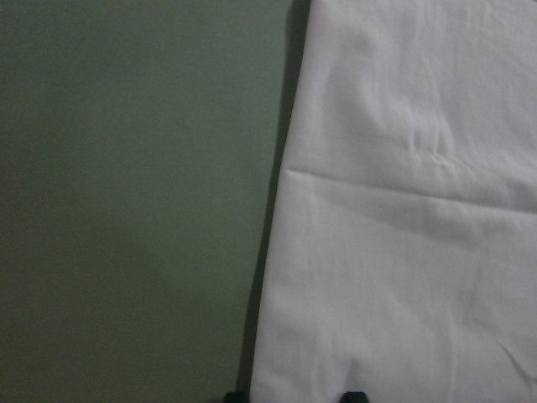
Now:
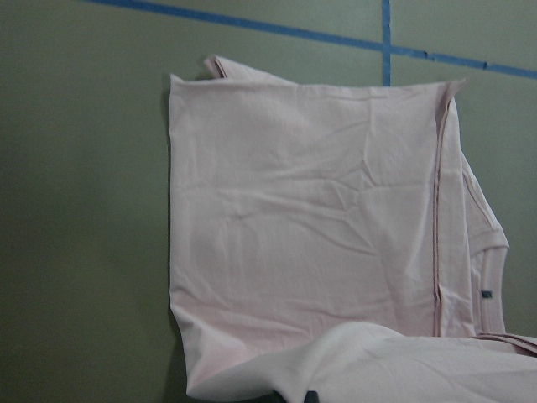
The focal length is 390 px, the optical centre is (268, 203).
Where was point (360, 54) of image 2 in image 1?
out of view
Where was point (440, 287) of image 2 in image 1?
out of view
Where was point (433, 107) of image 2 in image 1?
out of view
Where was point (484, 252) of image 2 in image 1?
out of view
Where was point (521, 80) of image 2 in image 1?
out of view
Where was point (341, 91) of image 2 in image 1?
out of view
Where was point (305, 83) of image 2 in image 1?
out of view
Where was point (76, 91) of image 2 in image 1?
out of view
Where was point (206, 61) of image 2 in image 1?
out of view
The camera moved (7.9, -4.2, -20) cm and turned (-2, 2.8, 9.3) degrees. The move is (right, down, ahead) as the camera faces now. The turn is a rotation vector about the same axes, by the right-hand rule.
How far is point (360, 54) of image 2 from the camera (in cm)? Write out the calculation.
Match in image 1: out of view, so can't triangulate
Depth ≈ 42.6 cm
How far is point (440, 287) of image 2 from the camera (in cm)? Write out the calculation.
Match in image 1: out of view, so can't triangulate
Depth ≈ 41.4 cm
